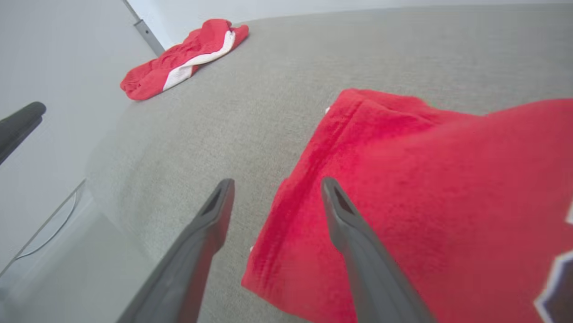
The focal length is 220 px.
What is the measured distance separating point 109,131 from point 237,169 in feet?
1.169

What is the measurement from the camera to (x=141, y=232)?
10.27 inches

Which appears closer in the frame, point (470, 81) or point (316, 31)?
point (470, 81)

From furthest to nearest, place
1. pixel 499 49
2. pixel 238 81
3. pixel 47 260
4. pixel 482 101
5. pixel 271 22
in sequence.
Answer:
pixel 47 260
pixel 271 22
pixel 238 81
pixel 499 49
pixel 482 101

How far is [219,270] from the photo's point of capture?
18.8cm

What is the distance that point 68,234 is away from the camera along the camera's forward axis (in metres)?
0.810

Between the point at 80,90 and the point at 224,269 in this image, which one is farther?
the point at 80,90

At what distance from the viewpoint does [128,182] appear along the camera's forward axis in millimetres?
313

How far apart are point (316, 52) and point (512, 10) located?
0.232 metres

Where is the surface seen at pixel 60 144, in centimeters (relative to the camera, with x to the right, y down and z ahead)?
(-83.6, -6.5, 79.1)

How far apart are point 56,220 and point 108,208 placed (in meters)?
0.803

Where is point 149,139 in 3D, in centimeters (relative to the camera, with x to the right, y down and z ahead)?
(-21.0, -3.3, 33.9)

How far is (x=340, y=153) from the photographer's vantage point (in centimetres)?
17.6

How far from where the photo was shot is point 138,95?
432 mm

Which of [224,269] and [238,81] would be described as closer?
[224,269]

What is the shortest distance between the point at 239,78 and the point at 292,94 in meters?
0.111

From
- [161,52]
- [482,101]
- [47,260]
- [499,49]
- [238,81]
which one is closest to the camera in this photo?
[482,101]

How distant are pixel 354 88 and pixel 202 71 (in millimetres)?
283

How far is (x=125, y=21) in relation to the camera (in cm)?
89.9

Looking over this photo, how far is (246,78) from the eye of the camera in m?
0.325

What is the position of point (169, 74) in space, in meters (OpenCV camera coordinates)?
(-0.207, -0.154, 0.400)

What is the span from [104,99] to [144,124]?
736mm

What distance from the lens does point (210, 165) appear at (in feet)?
0.829
